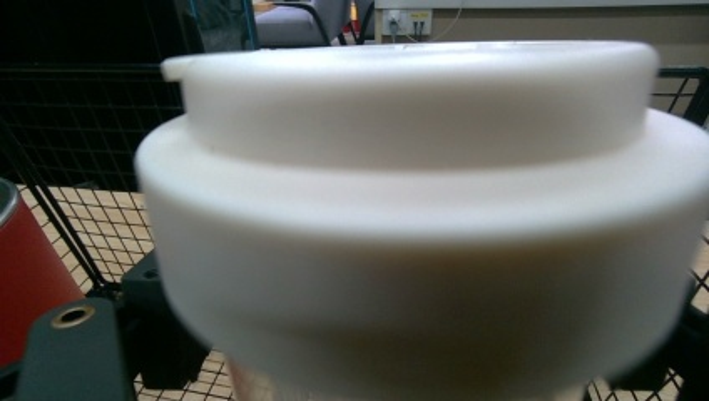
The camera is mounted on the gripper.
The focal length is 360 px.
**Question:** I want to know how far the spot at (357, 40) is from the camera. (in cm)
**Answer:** 322.2 centimeters

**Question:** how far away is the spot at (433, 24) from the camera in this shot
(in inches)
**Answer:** 47.6 inches

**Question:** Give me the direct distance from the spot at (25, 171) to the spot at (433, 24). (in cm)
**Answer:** 124.1 centimeters

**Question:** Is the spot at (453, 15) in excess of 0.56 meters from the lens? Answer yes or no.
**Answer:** yes

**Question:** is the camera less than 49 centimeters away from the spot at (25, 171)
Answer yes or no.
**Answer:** yes

